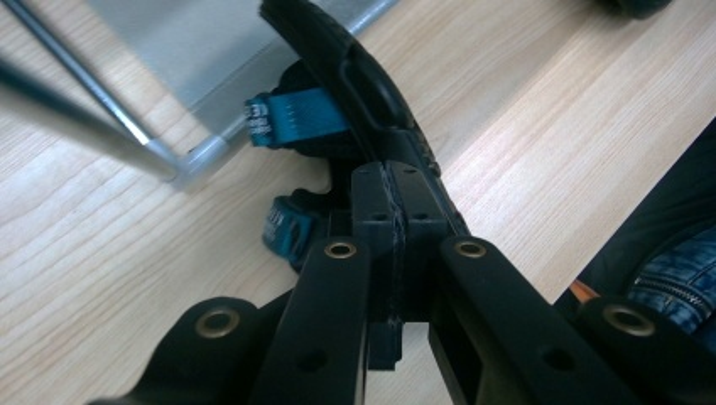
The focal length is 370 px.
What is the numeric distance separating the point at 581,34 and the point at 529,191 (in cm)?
11.7

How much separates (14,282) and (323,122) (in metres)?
0.174

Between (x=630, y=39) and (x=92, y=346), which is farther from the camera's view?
(x=630, y=39)

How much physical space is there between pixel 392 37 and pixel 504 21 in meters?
0.078

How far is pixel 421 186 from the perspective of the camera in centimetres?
10.9

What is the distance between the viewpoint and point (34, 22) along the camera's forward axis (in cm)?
18.6

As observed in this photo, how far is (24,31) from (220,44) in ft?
0.310

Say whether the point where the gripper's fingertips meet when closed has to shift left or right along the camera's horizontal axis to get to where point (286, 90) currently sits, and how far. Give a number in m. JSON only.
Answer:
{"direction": "left", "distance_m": 0.035}

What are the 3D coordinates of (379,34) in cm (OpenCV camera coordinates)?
(1.3, -10.2, 22.1)

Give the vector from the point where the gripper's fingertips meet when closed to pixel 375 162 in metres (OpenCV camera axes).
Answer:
(0.002, -0.011, 0.033)

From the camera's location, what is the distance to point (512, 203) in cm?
23.2

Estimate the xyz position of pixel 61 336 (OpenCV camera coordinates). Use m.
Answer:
(-0.149, 0.067, 0.182)

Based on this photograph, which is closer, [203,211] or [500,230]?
[203,211]

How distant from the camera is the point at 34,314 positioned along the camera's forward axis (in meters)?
0.181

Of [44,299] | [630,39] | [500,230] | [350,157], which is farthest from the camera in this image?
[630,39]

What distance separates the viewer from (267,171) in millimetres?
205

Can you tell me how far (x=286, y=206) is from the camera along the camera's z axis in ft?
0.491

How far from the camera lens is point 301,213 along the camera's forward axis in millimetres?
141

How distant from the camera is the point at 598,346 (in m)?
0.058

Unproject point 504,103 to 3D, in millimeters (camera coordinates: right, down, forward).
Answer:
(93, -64, 234)

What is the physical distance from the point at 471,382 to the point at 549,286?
19.2cm

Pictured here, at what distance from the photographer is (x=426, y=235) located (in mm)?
89

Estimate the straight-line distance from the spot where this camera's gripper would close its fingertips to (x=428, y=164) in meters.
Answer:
0.043

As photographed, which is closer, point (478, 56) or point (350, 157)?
point (350, 157)

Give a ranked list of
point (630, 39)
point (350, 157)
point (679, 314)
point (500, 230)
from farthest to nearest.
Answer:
point (679, 314) → point (630, 39) → point (500, 230) → point (350, 157)

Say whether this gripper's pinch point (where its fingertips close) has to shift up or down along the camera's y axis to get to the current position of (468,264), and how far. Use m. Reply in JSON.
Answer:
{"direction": "down", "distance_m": 0.017}

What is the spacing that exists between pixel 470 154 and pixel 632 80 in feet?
0.449
